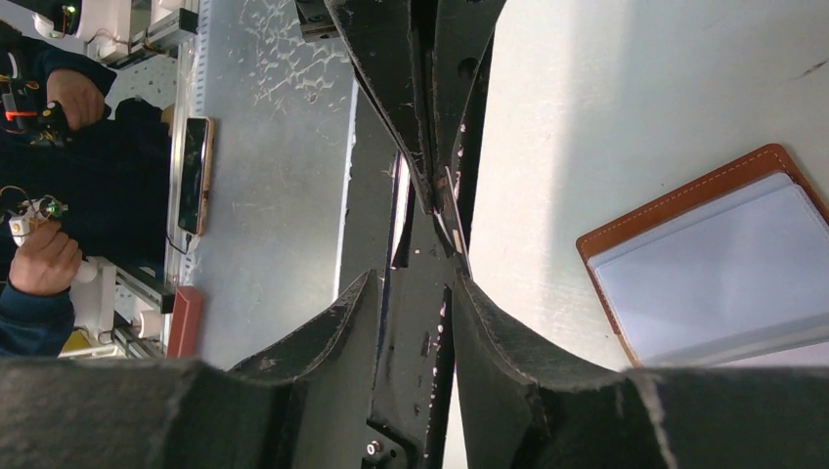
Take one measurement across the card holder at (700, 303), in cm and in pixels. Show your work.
Real size ≈ 8.2 cm
Opposite edges: (680, 188), (760, 352)
Size in pixels = √((760 − 680)² + (352 − 188)²) = 182 px
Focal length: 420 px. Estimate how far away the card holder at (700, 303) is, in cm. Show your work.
Distance from the camera = focal length × real size / size in pixels = 420 × 8.2 / 182 = 18.9 cm
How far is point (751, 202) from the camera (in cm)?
18.8
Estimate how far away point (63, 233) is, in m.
0.730
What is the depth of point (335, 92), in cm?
39.4
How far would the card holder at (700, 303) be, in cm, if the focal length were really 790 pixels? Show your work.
Distance from the camera = focal length × real size / size in pixels = 790 × 8.2 / 182 = 35.6 cm
